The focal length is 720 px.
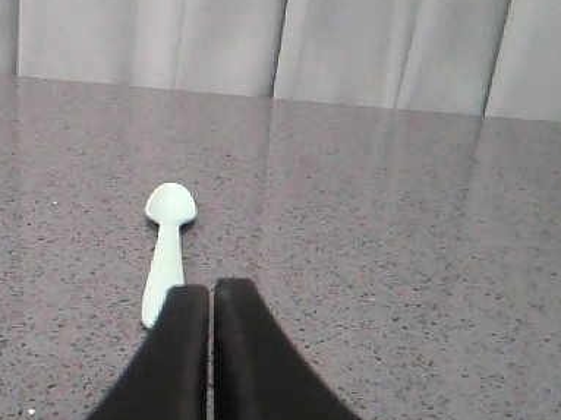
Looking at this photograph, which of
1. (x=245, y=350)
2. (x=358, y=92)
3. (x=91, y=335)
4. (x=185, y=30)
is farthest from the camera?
(x=358, y=92)

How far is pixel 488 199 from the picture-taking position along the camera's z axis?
57.2 centimetres

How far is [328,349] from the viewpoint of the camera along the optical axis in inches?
14.09

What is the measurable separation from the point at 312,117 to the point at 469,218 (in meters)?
0.233

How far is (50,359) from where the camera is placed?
1.047 ft

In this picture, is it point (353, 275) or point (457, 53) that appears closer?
point (353, 275)

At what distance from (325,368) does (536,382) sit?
0.318ft

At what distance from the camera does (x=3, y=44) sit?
2.386ft

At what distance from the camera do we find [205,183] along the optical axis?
0.530 metres

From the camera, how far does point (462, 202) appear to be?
55.9cm

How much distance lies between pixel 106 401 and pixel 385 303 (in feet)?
1.089

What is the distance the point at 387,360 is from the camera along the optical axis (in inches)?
14.01

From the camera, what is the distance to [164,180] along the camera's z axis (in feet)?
1.727

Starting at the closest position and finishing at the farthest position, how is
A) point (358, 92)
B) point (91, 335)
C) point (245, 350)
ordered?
point (245, 350) < point (91, 335) < point (358, 92)

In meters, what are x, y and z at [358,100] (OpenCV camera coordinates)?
(0.083, -0.119, 0.794)

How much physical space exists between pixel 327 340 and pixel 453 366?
2.29 inches

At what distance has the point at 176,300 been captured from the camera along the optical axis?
0.110 m

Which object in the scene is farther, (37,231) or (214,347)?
(37,231)

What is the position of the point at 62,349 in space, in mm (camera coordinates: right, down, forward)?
(-98, 63, 327)

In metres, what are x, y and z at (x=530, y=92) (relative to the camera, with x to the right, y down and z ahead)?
(0.263, -0.125, 0.799)

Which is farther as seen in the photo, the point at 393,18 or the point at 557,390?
the point at 393,18

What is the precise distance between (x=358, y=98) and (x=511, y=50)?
0.162m
